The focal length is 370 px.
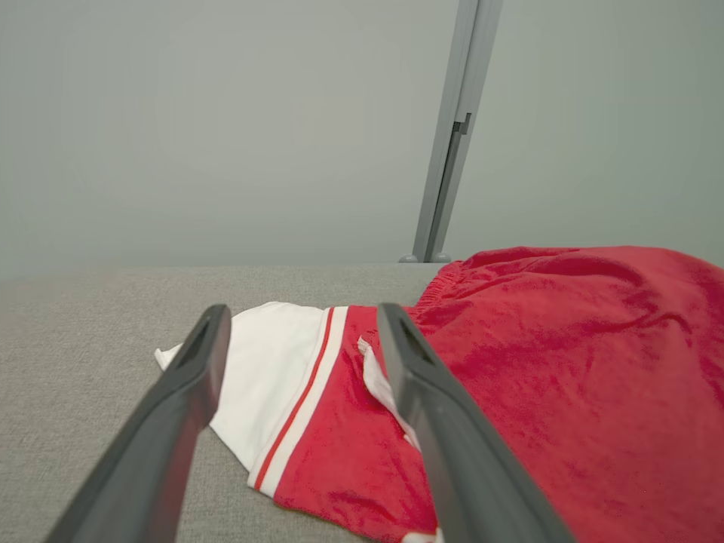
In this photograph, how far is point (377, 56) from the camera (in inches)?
22.77

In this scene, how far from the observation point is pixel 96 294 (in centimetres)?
32.9

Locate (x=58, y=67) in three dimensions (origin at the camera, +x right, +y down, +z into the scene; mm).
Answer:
(-435, -297, 480)

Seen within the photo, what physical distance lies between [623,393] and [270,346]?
0.687 ft

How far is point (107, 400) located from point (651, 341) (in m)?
0.305

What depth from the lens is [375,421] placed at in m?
0.214

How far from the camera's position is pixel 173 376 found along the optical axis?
0.073m

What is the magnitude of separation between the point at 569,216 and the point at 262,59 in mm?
655

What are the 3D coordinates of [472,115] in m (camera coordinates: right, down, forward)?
(0.185, -0.265, 0.664)

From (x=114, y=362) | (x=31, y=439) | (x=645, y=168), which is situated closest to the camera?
(x=31, y=439)

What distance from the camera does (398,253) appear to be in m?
0.761

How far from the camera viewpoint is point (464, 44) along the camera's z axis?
1.976 feet

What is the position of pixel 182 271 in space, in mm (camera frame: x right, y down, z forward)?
(-198, -1, 389)

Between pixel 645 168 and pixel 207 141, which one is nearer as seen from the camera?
pixel 207 141

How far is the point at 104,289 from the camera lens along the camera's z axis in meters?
0.339

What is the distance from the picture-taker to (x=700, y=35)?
0.669m

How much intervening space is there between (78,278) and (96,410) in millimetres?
217

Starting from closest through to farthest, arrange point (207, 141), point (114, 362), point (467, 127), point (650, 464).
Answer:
1. point (650, 464)
2. point (114, 362)
3. point (207, 141)
4. point (467, 127)

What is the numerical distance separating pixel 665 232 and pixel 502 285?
867 millimetres

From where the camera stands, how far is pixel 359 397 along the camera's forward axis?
0.231m

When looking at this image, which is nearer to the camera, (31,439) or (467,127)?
(31,439)

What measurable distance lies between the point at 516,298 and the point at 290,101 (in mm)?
498

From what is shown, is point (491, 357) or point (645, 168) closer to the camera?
point (491, 357)
